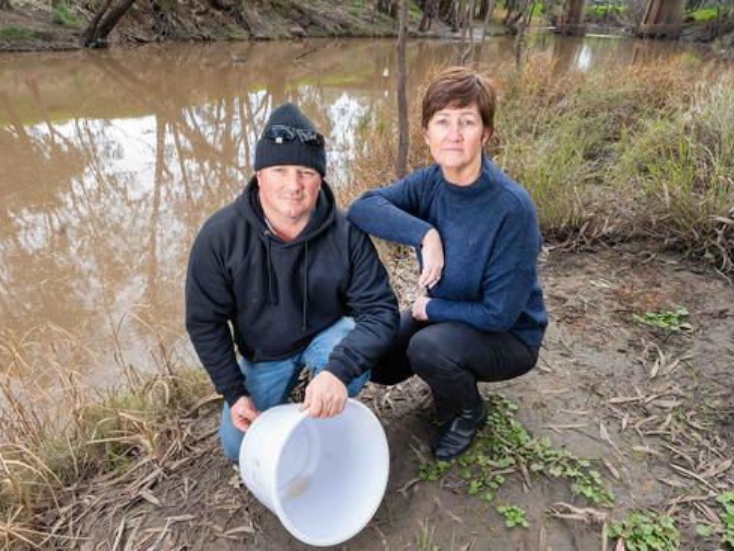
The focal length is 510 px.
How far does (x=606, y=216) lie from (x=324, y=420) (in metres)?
2.31

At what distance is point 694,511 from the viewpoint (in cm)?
162

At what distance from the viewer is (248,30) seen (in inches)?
647

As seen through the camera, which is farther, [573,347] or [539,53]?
[539,53]

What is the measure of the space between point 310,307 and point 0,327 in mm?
2364

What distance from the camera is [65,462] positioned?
1924mm

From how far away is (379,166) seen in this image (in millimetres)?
4250

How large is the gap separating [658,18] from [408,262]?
99.3 ft

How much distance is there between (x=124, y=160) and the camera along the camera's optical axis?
548 centimetres

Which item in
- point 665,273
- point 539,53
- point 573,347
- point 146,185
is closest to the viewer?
point 573,347

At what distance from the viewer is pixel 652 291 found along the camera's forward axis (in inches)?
106

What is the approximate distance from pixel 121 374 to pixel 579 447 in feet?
7.13

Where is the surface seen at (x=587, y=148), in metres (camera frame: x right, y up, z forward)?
(1.84, 1.06, 4.30)

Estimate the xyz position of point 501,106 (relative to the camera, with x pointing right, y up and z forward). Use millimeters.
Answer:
(1354, 1703, 5160)

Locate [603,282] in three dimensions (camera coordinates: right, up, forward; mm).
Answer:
(1293, -36, 2802)

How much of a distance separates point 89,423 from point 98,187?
341cm

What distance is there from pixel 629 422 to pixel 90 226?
158 inches

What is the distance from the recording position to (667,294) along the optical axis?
8.72 feet

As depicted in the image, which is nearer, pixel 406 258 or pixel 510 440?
pixel 510 440

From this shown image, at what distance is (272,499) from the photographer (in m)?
1.33

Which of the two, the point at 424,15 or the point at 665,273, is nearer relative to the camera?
the point at 665,273

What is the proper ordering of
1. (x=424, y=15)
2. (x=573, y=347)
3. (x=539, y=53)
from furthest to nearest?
1. (x=424, y=15)
2. (x=539, y=53)
3. (x=573, y=347)

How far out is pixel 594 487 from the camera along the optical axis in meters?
1.70
